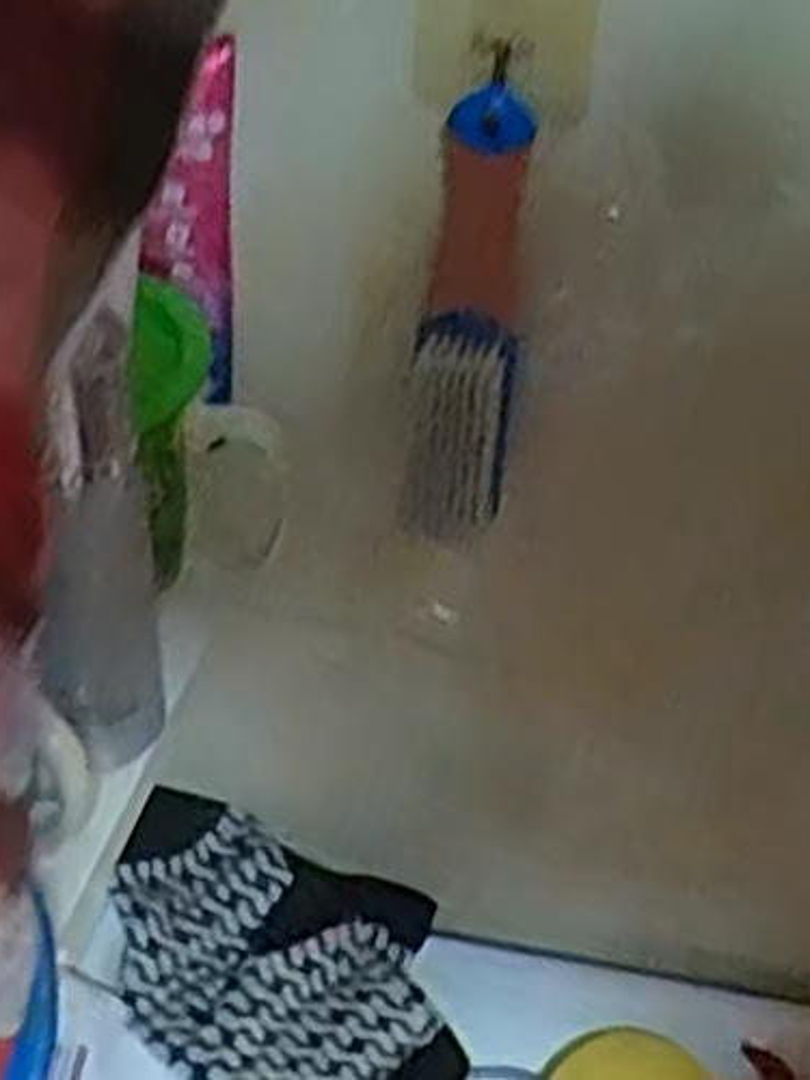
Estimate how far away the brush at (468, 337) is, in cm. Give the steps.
Edges: (486, 83), (450, 539)
Real span across the line of sight ≈ 15.9 cm
Span in pixels = sqrt((486 - 450)^2 + (539 - 83)^2) = 457 px
Focal length ≈ 1530 px
Depth = focal length * real span / span in pixels = 1530 * 15.9 / 457 = 53.2 cm
